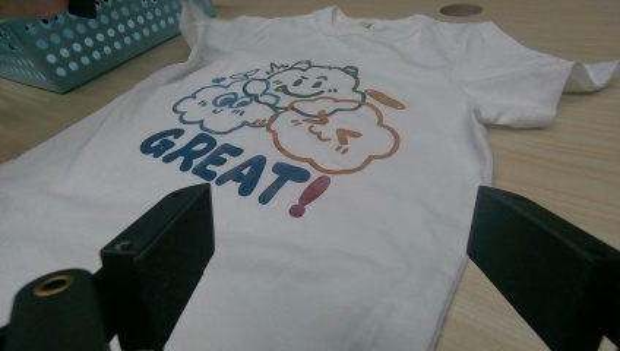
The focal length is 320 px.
What's the camera depth reading for the spot at (205, 190)? Report lengths in centimeters. Answer in JSON.

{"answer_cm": 9.0}

When you look at this photo, can you tell me which of the two, the spot at (304, 189) or the spot at (391, 65), is positioned farther away from the camera that took it? Answer in JSON.

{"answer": "spot at (391, 65)"}

What is the depth value of the spot at (47, 220)? Report lengths in centimeters. Answer in JSON.

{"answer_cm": 21.1}

What is the depth value of the spot at (233, 204)? Report lengths in centimeters. Answer in JSON.

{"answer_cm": 19.9}

Estimate depth: the spot at (477, 256). Report lengths in centimeters. Answer in JSON.

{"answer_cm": 9.5}

Would you say the spot at (568, 170) lies more than 30cm from where the camera is? Answer in JSON.

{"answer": false}

